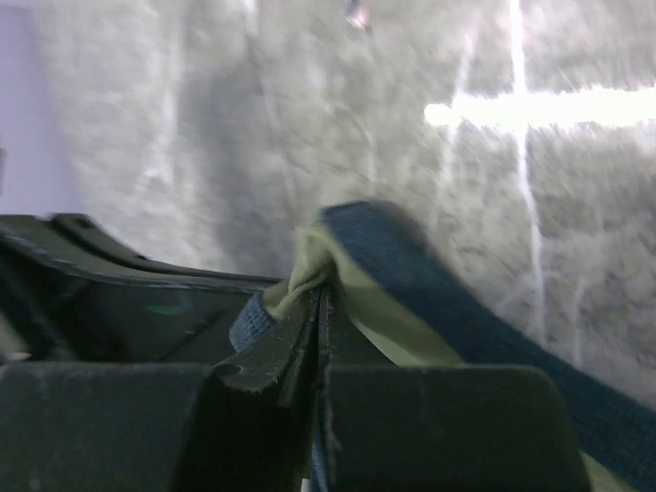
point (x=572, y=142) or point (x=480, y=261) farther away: Point (x=480, y=261).
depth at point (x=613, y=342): 91 millimeters.
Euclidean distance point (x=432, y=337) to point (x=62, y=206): 584 millimeters.
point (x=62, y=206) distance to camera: 538 millimeters.
